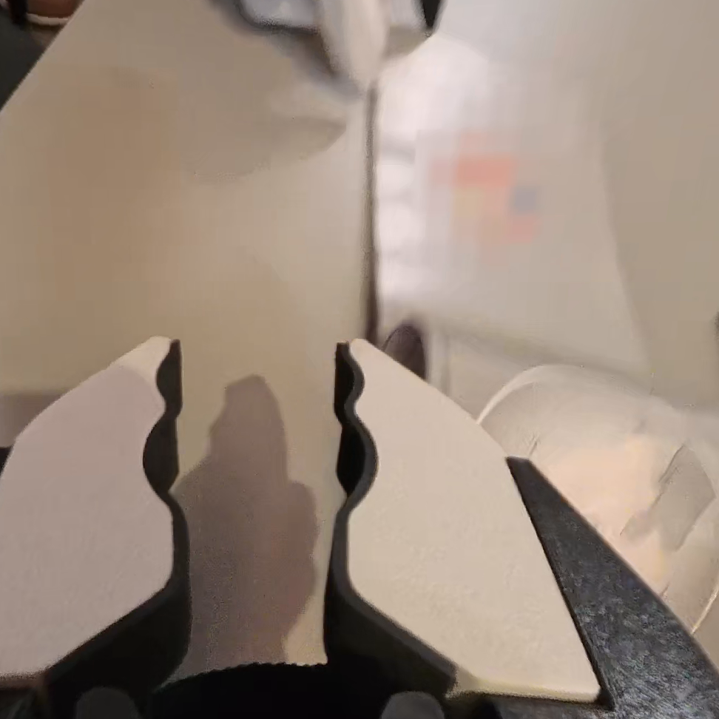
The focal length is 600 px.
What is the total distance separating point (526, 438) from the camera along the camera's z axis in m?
0.22

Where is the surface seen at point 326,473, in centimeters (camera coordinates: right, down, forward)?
(-1.4, 4.2, 21.0)

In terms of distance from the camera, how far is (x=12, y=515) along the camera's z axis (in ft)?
0.24

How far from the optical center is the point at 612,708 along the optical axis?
0.07 metres

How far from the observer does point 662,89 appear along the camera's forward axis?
0.39 metres

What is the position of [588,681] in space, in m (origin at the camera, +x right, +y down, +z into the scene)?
(0.023, 0.035, 0.067)

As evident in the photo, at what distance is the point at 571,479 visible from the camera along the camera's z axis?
8.58 inches

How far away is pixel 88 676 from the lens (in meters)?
0.06

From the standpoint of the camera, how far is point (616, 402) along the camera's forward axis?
0.830 ft

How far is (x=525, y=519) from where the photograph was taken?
87mm

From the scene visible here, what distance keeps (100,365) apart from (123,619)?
143mm

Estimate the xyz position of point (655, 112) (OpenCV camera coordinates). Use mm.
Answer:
(161, -136, 378)

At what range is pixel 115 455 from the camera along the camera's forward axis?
0.284ft
